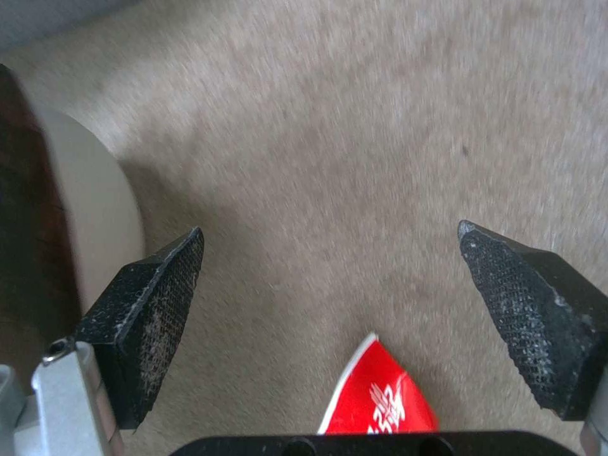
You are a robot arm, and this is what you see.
How far is the red wrapper at x=380, y=399 from me, looking through this camera (cm)? Reply in plain English.
=> Roughly 19 cm from the viewpoint.
Is pixel x=91, y=114 farther from the camera than pixel x=574, y=315, or is it the other way around? Reply in plain English.
=> I think pixel x=91, y=114.
What's the distance to pixel x=47, y=398 from the camera position (cm)? Reply in plain English.
=> Close to 6 cm.
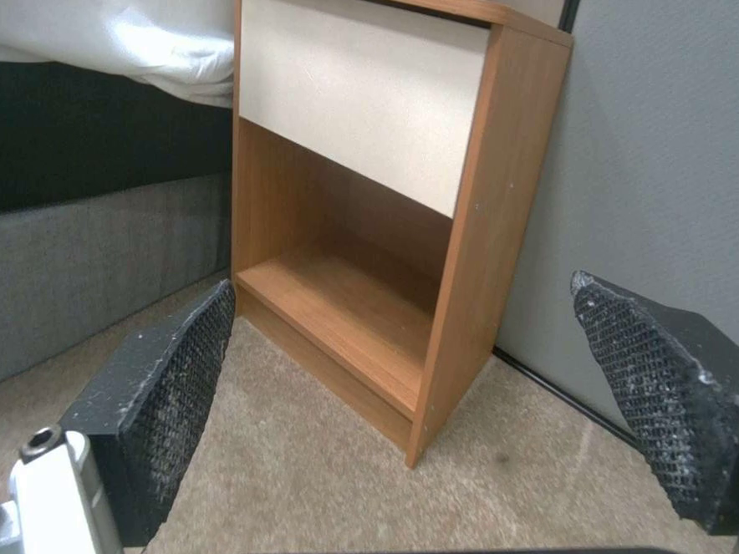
How far is pixel x=711, y=378 from me, looking through this camera (cm)? Reply in plain English.
=> Roughly 8 cm from the viewpoint.
What's the distance to pixel x=218, y=336 from the camera position (cm)? Reply in plain English.
=> Close to 11 cm.
